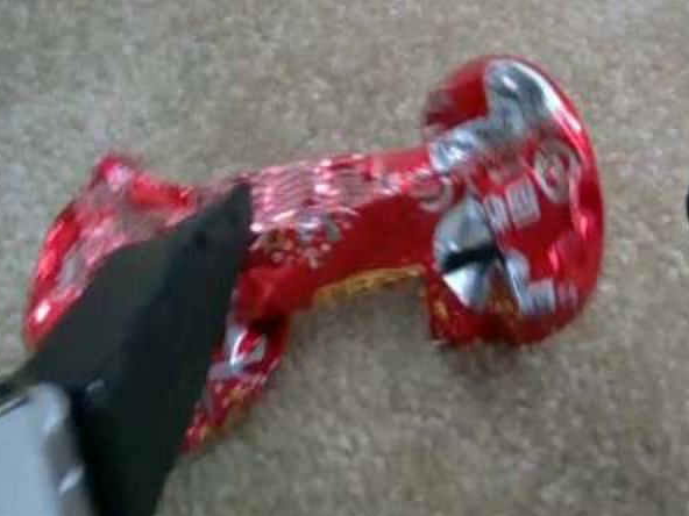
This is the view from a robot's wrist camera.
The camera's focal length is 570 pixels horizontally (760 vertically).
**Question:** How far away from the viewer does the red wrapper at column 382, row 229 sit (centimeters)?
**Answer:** Close to 14.1cm.

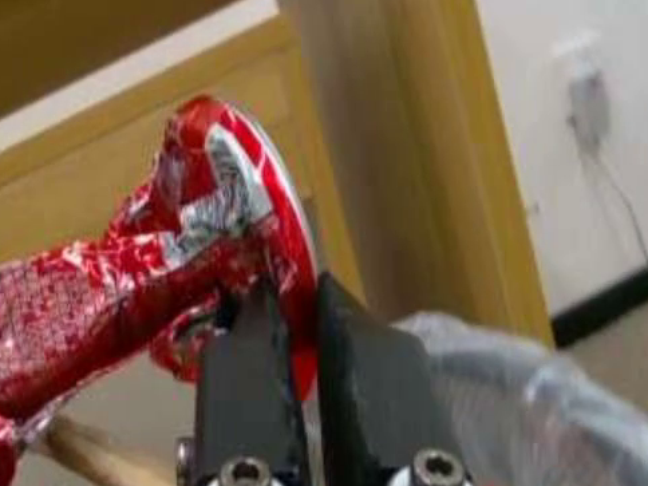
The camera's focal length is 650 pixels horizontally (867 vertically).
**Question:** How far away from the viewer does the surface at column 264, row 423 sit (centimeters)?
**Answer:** Close to 9.9cm.

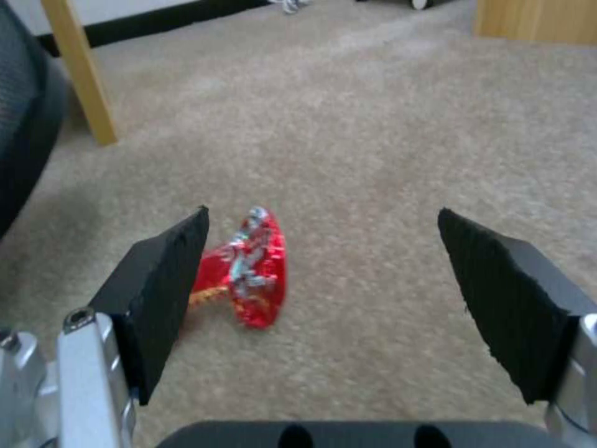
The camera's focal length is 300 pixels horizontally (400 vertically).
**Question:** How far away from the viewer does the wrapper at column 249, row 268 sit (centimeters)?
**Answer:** Close to 17.1cm.

